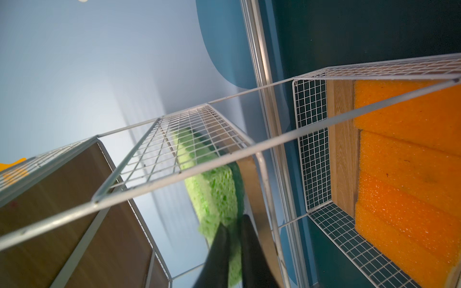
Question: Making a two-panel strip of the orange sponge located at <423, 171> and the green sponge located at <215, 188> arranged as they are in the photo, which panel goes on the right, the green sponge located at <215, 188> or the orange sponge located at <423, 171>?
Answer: the orange sponge

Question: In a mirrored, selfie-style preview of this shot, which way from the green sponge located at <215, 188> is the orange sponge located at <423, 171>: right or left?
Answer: left

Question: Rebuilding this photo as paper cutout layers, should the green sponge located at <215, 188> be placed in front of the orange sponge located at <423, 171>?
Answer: yes

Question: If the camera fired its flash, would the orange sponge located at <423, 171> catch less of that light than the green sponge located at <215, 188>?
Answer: yes

